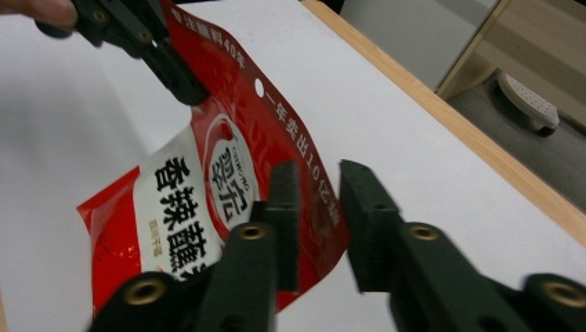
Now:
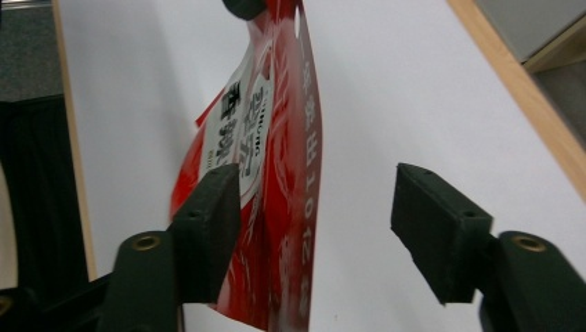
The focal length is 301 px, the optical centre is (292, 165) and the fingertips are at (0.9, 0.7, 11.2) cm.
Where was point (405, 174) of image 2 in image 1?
[343, 171]
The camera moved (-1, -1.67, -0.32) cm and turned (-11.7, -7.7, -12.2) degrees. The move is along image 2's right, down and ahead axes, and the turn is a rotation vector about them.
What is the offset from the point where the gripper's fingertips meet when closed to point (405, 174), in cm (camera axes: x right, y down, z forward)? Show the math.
In image 1: (343, 171)
Lens distortion: small
With the camera's turn undone = (343, 171) rotated by (11.7, 7.7, 12.2) degrees = (391, 124)
Disparity in y = 124 - 174 = -50 px
Pixels from centre = 124 - 165 = -41 px
Depth = (focal length × move down - pixels from centre × move ahead) / disparity = (301 × (-1.67) - (-41) × (-0.32)) / (-50) = (-502.67 - 13.12) / (-50) = -515.79 / (-50) = 10.3 cm
Right of the camera = (x - centre x) × depth / focal length = (405 - 292) × 10.3 / 301 = 3.9 cm
Down from the camera = (y - centre y) × depth / focal length = (174 - 165) × 10.3 / 301 = 0.3 cm
Offset = (right, down, depth) - fingertips = (3.9, 0.3, 10.3) - (0.9, 0.7, 11.2) = (3.0, -0.4, -0.9) cm
Between the fingers? maybe
